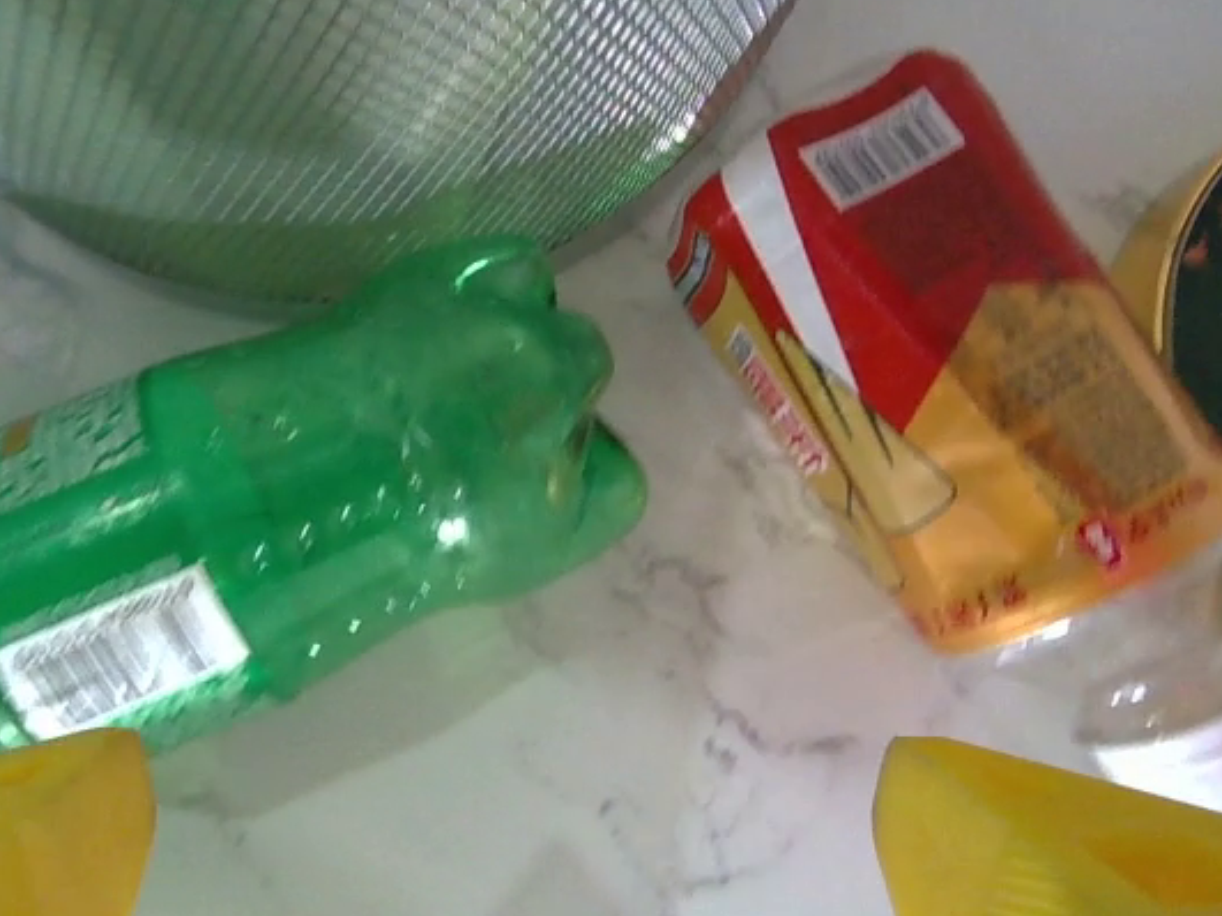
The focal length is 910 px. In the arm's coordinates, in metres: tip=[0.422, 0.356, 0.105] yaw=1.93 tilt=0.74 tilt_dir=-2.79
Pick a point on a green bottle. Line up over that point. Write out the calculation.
Green bottle: at (279, 539)
Where the gripper would land: (511, 752)
Error right in the image: about -0.034 m
Error up in the image: about 0.031 m
Image right, in the arm's axes = (cos(yaw), sin(yaw)) = (cos(1.93), sin(1.93)) = (-0.352, 0.936)
Image up, in the arm's axes = (-sin(yaw), cos(yaw)) = (-0.936, -0.352)
Move = error right * image right + error up * image up = -0.034 * (-0.352, 0.936) + 0.031 * (-0.936, -0.352) = (-0.017, -0.043) m
Goal = tip + move = (0.422, 0.356) + (-0.017, -0.043) = (0.405, 0.313) m
Distance to move = sqrt((-0.017)^2 + (-0.043)^2) = 0.046 m
Lined up before moving (within 0.02 m)? 0.046 >= 0.02, so no
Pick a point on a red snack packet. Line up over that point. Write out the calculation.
Red snack packet: at (946, 355)
Where the gripper would land: (511, 752)
Error right in the image: about 0.066 m
Error up in the image: about 0.059 m
Image right, in the arm's axes = (cos(yaw), sin(yaw)) = (cos(1.93), sin(1.93)) = (-0.352, 0.936)
Image up, in the arm's axes = (-sin(yaw), cos(yaw)) = (-0.936, -0.352)
Move = error right * image right + error up * image up = 0.066 * (-0.352, 0.936) + 0.059 * (-0.936, -0.352) = (-0.078, 0.041) m
Goal = tip + move = (0.422, 0.356) + (-0.078, 0.041) = (0.344, 0.397) m
Distance to move = sqrt((-0.078)^2 + 0.041^2) = 0.088 m
Lined up before moving (within 0.02 m)? 0.088 >= 0.02, so no
